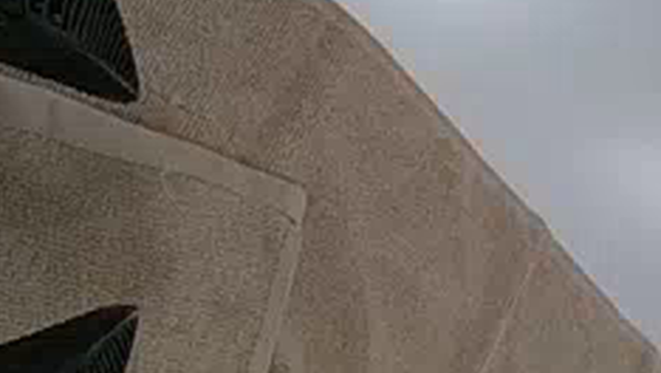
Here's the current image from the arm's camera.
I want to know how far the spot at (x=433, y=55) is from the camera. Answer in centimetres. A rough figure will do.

32 centimetres

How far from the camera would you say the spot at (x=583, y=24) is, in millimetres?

388 millimetres

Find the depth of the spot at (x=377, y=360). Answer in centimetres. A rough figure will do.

32 centimetres

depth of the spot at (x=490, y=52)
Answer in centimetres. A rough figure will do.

34 centimetres

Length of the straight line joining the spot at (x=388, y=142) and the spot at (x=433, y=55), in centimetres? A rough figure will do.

6 centimetres

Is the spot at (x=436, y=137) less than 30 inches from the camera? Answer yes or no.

yes

